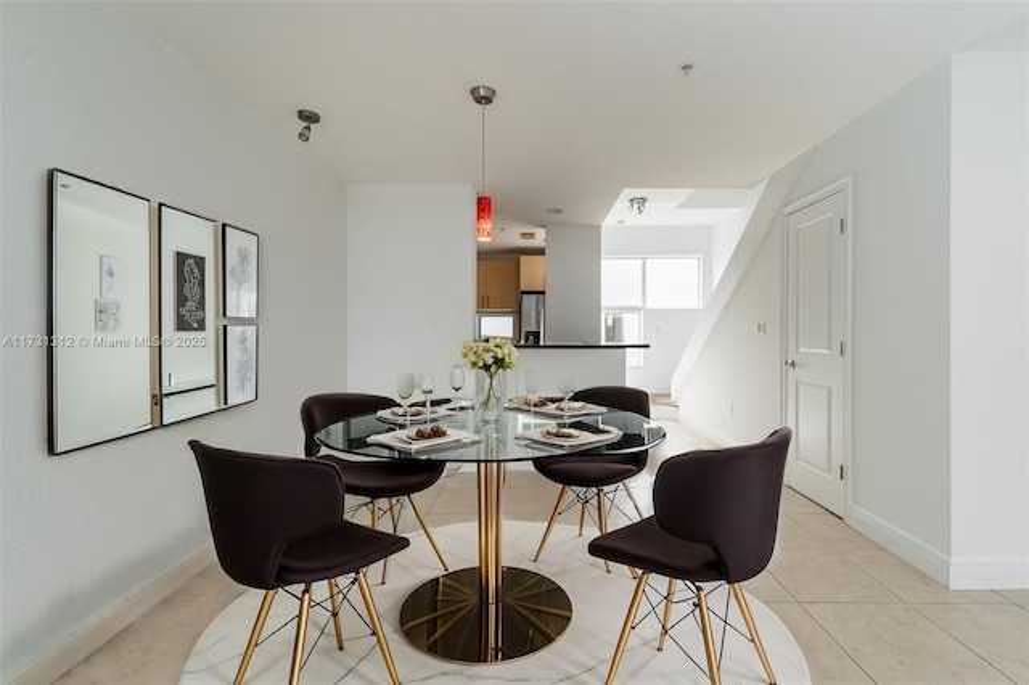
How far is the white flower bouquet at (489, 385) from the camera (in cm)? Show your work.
Endpoints: (490, 339), (490, 421)
Real size ≈ 34.1 cm
Apparent size = 421 − 339 = 82 px
Focal length ≈ 510 px
Depth = focal length × real size / apparent size = 510 × 34.1 / 82 = 212.1 cm
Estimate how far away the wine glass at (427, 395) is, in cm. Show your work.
Endpoints: (432, 375), (426, 421)
Real size ≈ 20.1 cm
Apparent size = √((432 − 426)² + (421 − 375)²) = 46 px
Depth = focal length × real size / apparent size = 510 × 20.1 / 46 = 222.8 cm
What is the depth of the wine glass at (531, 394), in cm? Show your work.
Endpoints: (532, 369), (532, 414)
Real size ≈ 21.7 cm
Apparent size = 414 − 369 = 45 px
Depth = focal length × real size / apparent size = 510 × 21.7 / 45 = 245.9 cm
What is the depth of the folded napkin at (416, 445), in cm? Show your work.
Endpoints: (366, 441), (480, 439)
Real size ≈ 39.1 cm
Apparent size = √((480 − 366)² + (441 − 439)²) = 114 px
Depth = focal length × real size / apparent size = 510 × 39.1 / 114 = 174.9 cm
